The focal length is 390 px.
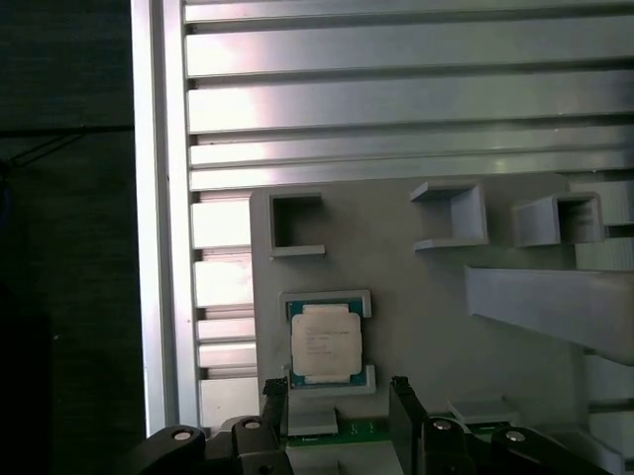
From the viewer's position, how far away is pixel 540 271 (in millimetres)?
181

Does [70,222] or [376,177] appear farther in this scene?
[70,222]

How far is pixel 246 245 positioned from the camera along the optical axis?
10.61 inches

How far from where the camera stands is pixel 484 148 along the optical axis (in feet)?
0.895

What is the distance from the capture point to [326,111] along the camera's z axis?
0.273 m

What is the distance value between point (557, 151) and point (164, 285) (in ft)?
0.944

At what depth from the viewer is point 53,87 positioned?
1.137 meters

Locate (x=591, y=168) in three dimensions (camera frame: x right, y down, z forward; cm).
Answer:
(19.4, -5.1, 27.3)

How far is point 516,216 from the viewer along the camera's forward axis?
262mm

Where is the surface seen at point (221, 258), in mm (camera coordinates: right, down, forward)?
(-64, 12, 270)

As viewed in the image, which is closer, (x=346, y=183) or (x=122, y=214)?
(x=346, y=183)

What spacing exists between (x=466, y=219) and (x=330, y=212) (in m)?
0.086

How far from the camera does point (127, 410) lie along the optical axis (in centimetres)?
107.9

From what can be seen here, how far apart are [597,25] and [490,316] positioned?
0.225 metres

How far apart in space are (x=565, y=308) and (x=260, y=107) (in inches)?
8.55

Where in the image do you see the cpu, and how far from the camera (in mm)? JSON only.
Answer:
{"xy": [325, 342], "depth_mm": 243}

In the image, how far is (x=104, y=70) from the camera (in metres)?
1.139

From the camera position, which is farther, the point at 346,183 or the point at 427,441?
the point at 346,183
